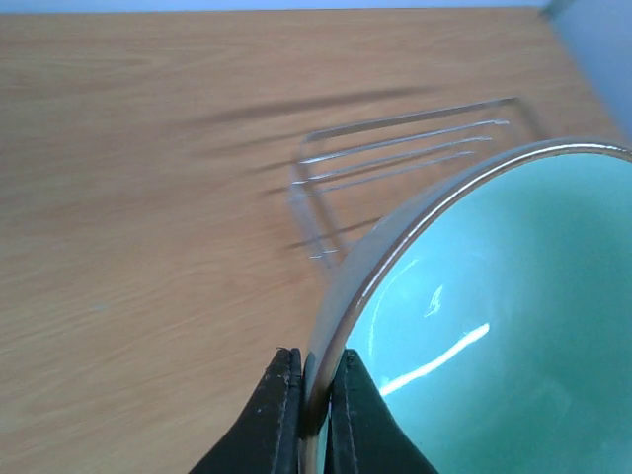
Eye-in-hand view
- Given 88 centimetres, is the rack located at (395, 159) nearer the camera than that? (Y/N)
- Y.
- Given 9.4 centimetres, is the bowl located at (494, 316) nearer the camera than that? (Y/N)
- N.
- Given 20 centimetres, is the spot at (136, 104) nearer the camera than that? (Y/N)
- N.
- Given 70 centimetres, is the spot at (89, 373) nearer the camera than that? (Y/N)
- Y.
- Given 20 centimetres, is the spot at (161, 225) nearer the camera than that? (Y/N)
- N.
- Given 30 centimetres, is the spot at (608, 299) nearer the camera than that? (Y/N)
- Y.
